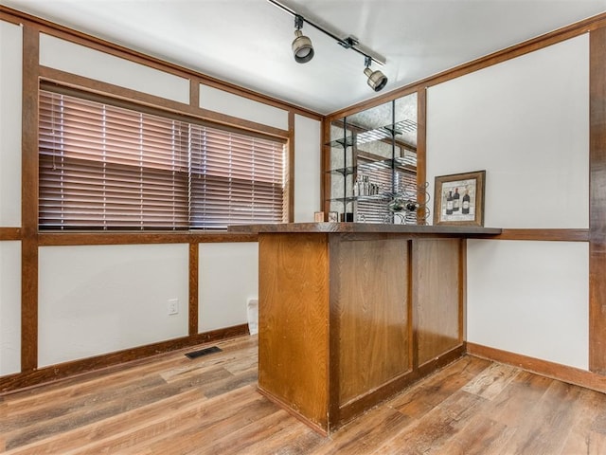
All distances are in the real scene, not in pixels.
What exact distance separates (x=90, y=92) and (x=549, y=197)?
345 cm

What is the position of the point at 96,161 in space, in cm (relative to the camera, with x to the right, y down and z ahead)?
(-157, -50, 250)

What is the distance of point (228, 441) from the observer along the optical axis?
1635mm

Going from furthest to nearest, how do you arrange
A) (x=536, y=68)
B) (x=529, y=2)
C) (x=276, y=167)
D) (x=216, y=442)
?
(x=276, y=167), (x=536, y=68), (x=529, y=2), (x=216, y=442)

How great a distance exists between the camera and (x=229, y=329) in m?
3.15

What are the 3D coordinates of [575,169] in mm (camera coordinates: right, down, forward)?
(1854, -397, 2240)

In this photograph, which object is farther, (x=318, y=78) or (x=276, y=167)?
(x=276, y=167)

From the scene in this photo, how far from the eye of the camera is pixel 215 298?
307cm

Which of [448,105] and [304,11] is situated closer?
[304,11]

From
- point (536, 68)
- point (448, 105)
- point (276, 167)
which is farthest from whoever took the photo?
point (276, 167)

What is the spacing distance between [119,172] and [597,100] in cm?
344

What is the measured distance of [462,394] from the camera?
6.82ft

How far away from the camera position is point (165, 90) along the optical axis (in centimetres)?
278

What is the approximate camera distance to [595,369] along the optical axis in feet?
7.09

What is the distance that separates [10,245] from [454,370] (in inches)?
125

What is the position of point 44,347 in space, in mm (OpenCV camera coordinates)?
(-1768, 821, 2254)

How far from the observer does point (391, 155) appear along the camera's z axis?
137 inches

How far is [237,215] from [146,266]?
993mm

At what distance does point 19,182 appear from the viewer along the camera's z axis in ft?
7.13

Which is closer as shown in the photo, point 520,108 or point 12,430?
point 12,430

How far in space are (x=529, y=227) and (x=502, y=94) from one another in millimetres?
1062

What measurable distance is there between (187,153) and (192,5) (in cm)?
120

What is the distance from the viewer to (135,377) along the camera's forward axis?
233 cm
